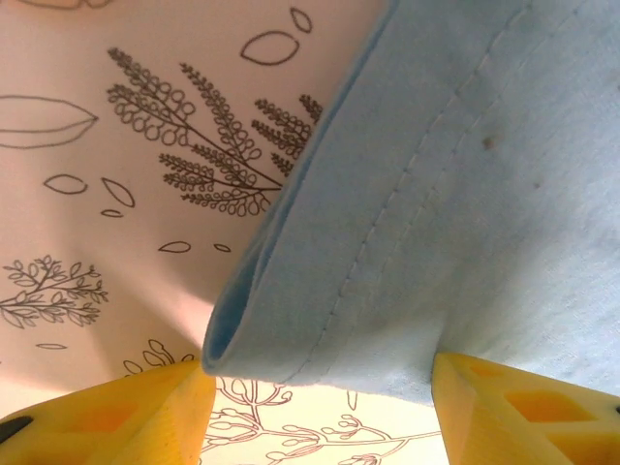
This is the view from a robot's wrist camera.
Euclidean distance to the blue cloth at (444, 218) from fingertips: 5 cm.
